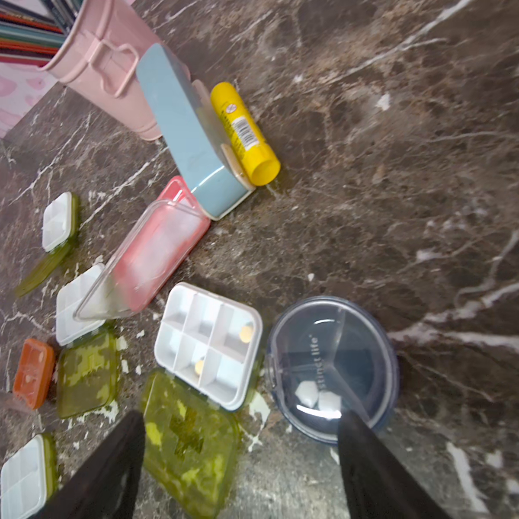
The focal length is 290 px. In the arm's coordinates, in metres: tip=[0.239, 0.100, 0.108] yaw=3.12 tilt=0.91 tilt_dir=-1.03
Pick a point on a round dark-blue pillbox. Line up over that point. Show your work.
Round dark-blue pillbox: at (333, 364)
Going straight down, the gripper lands at: (323, 394)
Gap right in the picture ≈ 0.007 m
Gap up in the picture ≈ 0.015 m
Picture right, in the arm's axes = (cos(yaw), sin(yaw)) = (cos(3.12), sin(3.12)) = (-1.000, 0.022)
Picture up, in the arm's axes = (-sin(yaw), cos(yaw)) = (-0.022, -1.000)
Move = gap right × picture right + gap up × picture up = 0.007 × (-1.000, 0.022) + 0.015 × (-0.022, -1.000) = (-0.007, -0.015) m
New position = tip + move = (0.239, 0.100) + (-0.007, -0.015) = (0.232, 0.085) m
Distance to move = √((-0.007)² + (-0.015)²) = 0.017 m
Lined up to begin with (within 0.02 m)? 0.017 < 0.02, so yes
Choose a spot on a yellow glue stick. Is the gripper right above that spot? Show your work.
Yellow glue stick: at (246, 134)
Going straight down, the gripper lands at: (323, 394)
Gap right in the picture ≈ -0.046 m
Gap up in the picture ≈ 0.171 m
Picture right, in the arm's axes = (cos(yaw), sin(yaw)) = (cos(3.12), sin(3.12)) = (-1.000, 0.022)
Picture up, in the arm's axes = (-sin(yaw), cos(yaw)) = (-0.022, -1.000)
Move = gap right × picture right + gap up × picture up = -0.046 × (-1.000, 0.022) + 0.171 × (-0.022, -1.000) = (0.042, -0.172) m
New position = tip + move = (0.239, 0.100) + (0.042, -0.172) = (0.281, -0.072) m
Distance to move = √(0.042² + (-0.172)²) = 0.177 m
Lined up (within 0.02 m)? 0.177 ≥ 0.02, so no
